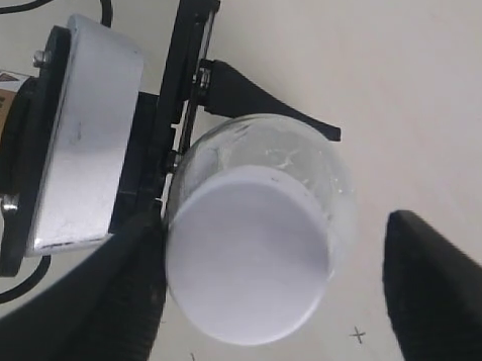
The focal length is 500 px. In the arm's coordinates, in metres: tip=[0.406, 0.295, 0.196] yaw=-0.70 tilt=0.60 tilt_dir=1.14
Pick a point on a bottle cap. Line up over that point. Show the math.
Bottle cap: pixel (248, 256)
Where the gripper would land: (278, 249)
Gap right in the picture ≈ -0.006 m
Gap up in the picture ≈ -0.001 m
Picture right, in the arm's axes = (cos(yaw), sin(yaw)) = (cos(-0.70), sin(-0.70)) = (0.765, -0.644)
Picture up, in the arm's axes = (-sin(yaw), cos(yaw)) = (0.644, 0.765)
Move = gap right · picture right + gap up · picture up = -0.006 · (0.765, -0.644) + (-0.001) · (0.644, 0.765) = (-0.005, 0.003) m
Goal = tip + move = (0.406, 0.295) + (-0.005, 0.003) = (0.401, 0.298) m
Length of the move = √((-0.005)² + 0.003²) = 0.006 m
Already lined up (within 0.02 m)? 0.006 < 0.02, so yes
